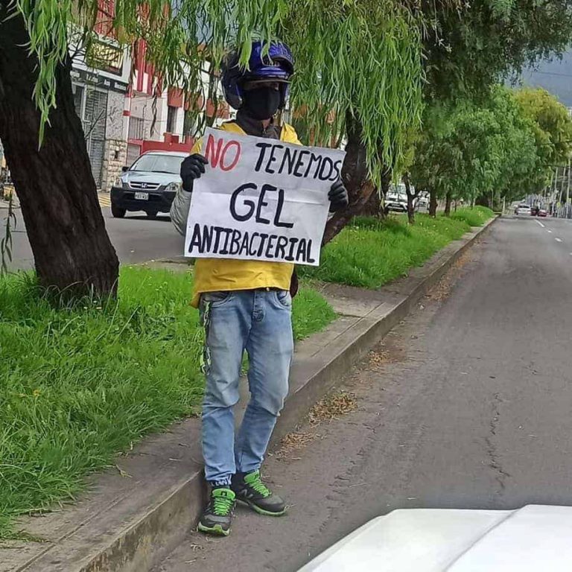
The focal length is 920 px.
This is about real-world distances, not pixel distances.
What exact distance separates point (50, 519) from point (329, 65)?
9.18ft

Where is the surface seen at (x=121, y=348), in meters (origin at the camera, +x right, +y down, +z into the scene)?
(-1.02, 0.39, 5.74)

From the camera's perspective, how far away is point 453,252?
66.5 ft

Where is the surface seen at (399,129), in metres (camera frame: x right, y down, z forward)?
(0.69, -0.95, 5.62)

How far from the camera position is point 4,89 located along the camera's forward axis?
19.5ft

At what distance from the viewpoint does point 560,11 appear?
1343 cm

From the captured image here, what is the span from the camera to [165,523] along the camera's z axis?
384 cm

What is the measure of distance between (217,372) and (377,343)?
548 cm

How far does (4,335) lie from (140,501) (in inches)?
84.3

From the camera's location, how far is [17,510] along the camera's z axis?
3.48 metres

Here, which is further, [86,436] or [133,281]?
[133,281]

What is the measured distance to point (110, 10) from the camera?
205 inches

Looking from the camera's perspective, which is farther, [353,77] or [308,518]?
[353,77]

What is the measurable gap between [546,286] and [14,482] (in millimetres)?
13556

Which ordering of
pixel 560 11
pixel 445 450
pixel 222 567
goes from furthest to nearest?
pixel 560 11
pixel 445 450
pixel 222 567

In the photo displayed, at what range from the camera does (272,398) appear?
161 inches

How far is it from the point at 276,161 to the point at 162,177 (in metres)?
17.8

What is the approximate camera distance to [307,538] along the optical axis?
162 inches

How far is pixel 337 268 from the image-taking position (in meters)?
12.5

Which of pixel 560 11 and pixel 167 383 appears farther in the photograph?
pixel 560 11

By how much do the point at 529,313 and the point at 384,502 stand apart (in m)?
8.04

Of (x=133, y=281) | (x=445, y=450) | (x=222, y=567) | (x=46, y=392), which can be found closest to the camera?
(x=222, y=567)

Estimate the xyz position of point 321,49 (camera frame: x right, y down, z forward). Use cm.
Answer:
(19, -125, 487)
